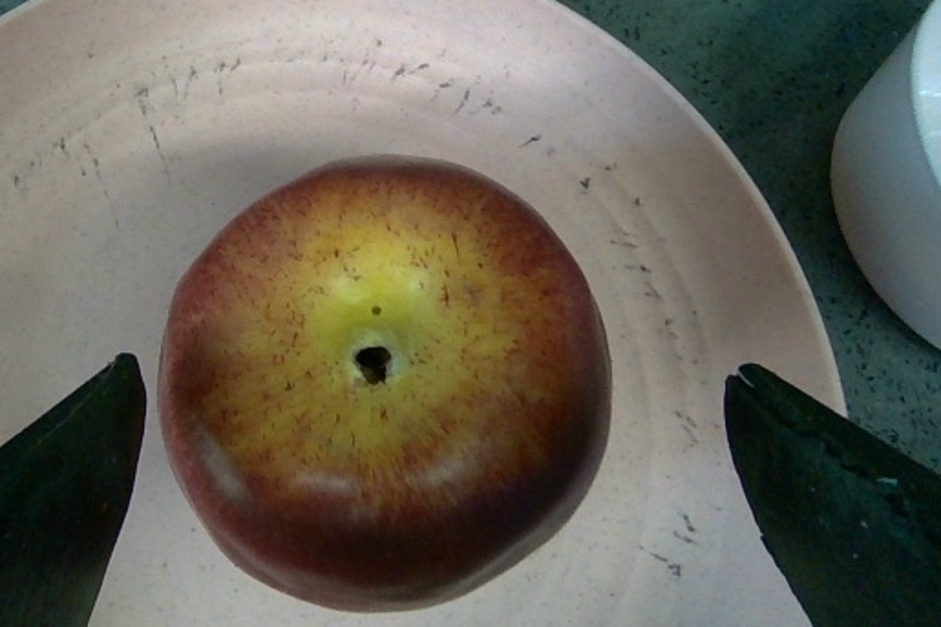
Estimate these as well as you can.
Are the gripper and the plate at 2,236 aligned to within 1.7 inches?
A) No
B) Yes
A
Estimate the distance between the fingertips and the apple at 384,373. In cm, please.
0.6 centimetres
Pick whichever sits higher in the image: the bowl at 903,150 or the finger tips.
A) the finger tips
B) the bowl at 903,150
B
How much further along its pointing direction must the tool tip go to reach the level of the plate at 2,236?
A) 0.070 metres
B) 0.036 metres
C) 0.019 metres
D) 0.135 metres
A
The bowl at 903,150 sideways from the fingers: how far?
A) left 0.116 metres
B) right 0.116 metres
B
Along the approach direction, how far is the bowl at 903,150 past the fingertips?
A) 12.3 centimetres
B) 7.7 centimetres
B
